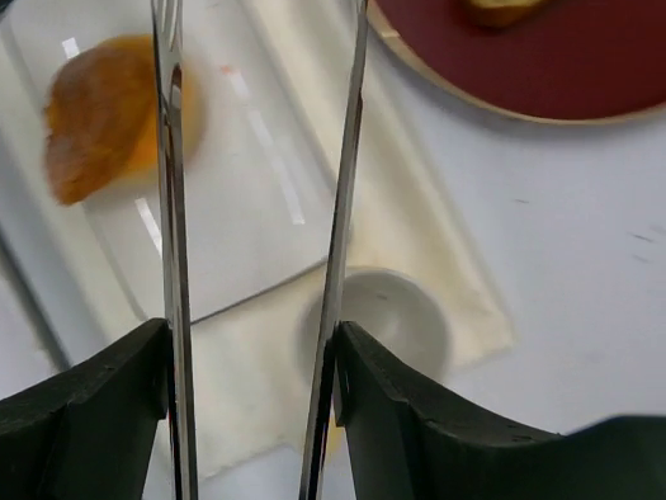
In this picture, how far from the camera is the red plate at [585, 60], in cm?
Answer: That's 32.2 cm.
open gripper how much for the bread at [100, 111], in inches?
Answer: About 2.5 in, judging by the image.
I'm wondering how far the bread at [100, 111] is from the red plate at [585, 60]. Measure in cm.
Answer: Roughly 31.0 cm in a straight line.
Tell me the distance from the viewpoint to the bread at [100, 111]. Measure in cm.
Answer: It's 28.6 cm away.
